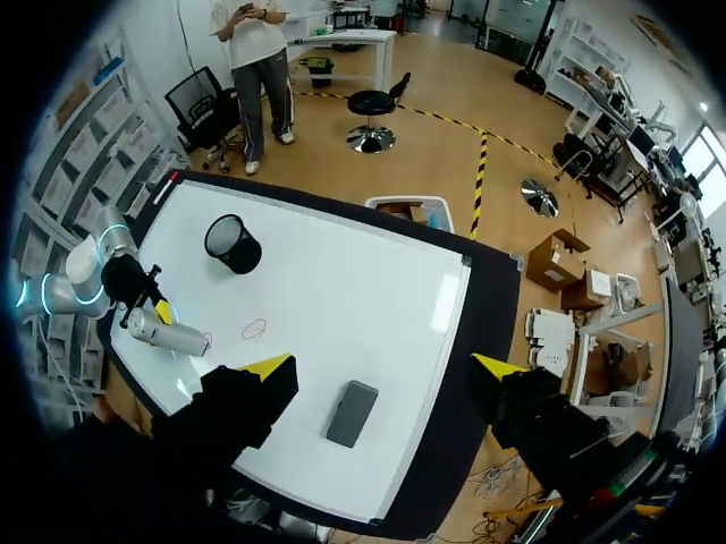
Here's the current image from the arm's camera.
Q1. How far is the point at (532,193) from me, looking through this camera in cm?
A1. 152.1

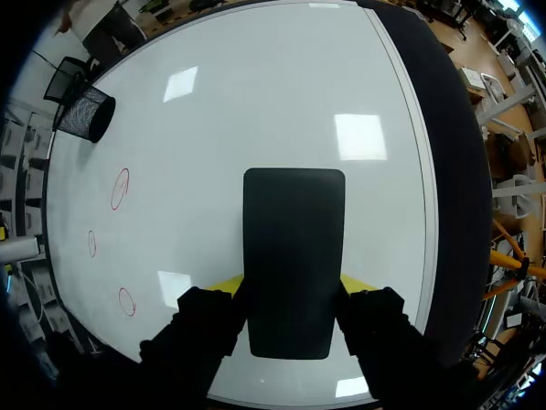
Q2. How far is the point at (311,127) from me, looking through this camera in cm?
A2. 15.4

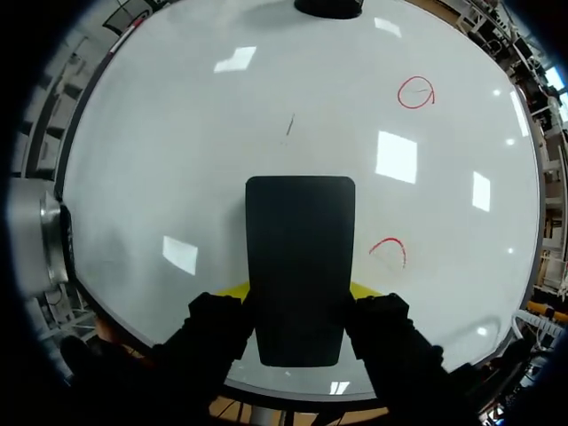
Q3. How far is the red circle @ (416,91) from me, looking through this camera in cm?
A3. 11.3

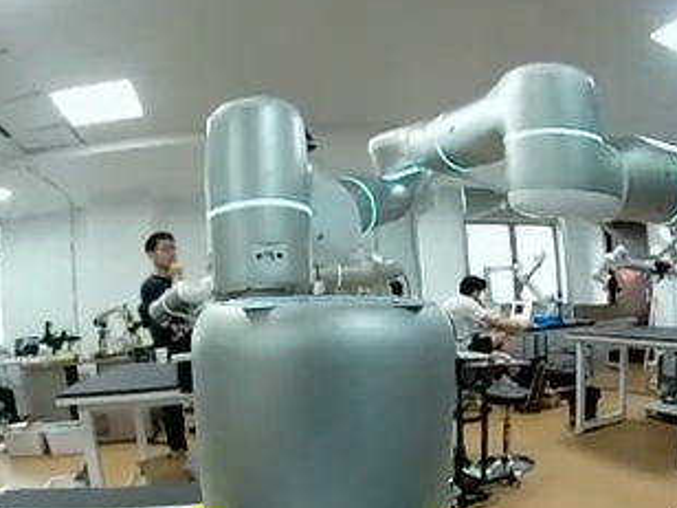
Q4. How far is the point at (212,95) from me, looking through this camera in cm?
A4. 325.3

